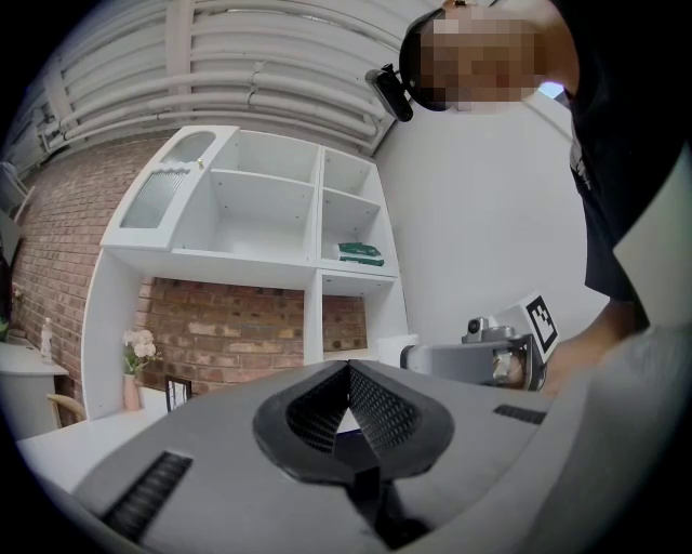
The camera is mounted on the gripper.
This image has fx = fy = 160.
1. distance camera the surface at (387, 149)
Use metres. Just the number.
1.265
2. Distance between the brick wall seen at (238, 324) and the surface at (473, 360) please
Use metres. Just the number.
0.736
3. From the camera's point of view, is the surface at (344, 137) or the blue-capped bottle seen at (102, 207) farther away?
not in the image
